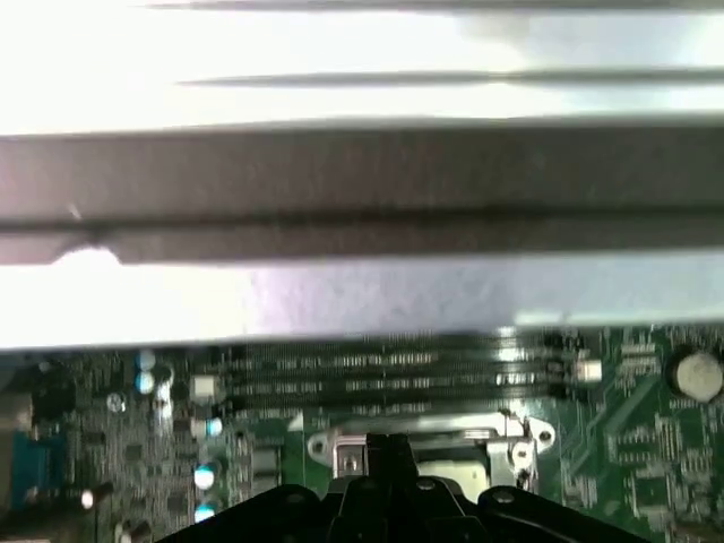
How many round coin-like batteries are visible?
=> There is one, at the right side of the board.
Depth order question: does the point at <696, 31> come after the point at <517, 405> going away from the camera?
=> Yep
Is it the point at <82, 380> or the grey case wall near <363, 294> that's farther from the camera? Tell me briefly.
=> The point at <82, 380> is further.
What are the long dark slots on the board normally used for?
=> They are normally used to hold a computer's memory modules.
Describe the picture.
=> A close view shows a green computer motherboard with memory slots and a processor socket, below wide shiny metal panels, with a black gripper at the bottom edge.
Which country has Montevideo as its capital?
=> Uruguay
Farther one, the point near <425, 436> or the point at <189, 239>? Tell me briefly.
=> The point near <425, 436>, by depth.
how far between the point at <499, 394> and the grey case wall near <363, 294>
No need to be exact. Tell me briefly.
=> Close to 0.16 m.
